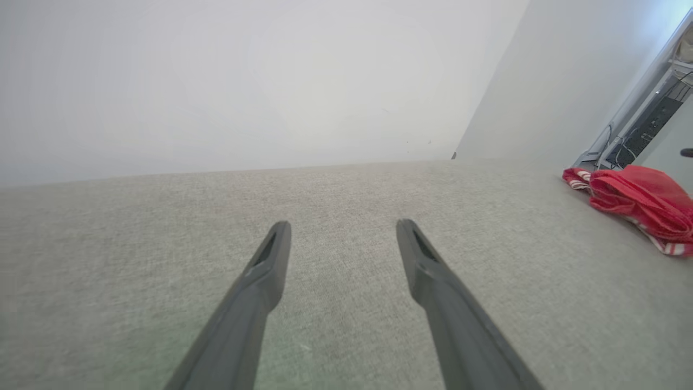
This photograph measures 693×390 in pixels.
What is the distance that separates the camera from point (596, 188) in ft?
1.197
